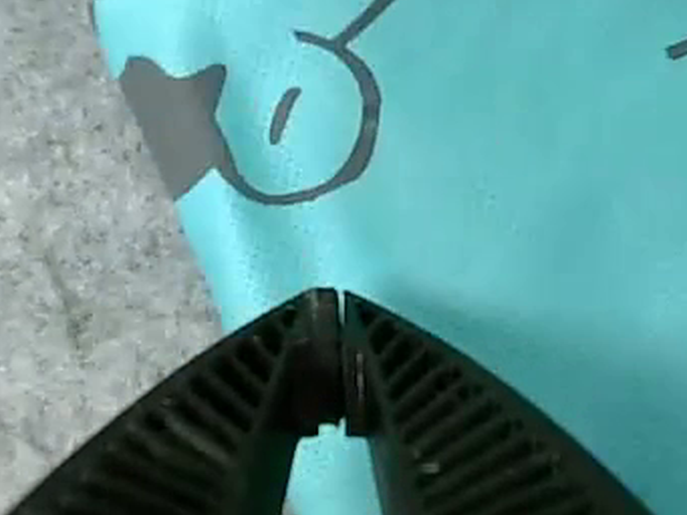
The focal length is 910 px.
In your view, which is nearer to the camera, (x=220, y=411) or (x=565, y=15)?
(x=220, y=411)

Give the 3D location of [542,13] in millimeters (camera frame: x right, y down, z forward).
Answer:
(31, -38, 138)

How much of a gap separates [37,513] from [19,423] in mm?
78

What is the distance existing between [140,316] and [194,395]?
0.181 feet

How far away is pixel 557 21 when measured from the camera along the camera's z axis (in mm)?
138

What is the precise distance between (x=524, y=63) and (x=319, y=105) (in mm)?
33

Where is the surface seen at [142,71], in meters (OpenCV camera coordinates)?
(-0.031, -0.029, 0.141)

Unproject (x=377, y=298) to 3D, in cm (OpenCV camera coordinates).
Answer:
(0.5, 0.6, 14.6)

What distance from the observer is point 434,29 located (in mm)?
138

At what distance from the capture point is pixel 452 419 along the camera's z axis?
10.1 centimetres

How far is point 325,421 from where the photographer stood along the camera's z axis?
122 millimetres

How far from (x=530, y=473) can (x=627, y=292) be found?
61mm

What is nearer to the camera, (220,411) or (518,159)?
(220,411)

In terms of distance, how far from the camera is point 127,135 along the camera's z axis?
5.84 inches

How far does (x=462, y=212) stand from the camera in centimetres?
14.4

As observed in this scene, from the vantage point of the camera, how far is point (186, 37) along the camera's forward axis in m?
0.138

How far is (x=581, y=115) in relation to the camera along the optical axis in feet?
0.463

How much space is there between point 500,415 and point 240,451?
0.028m

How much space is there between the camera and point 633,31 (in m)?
0.138

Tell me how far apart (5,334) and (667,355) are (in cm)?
10.9
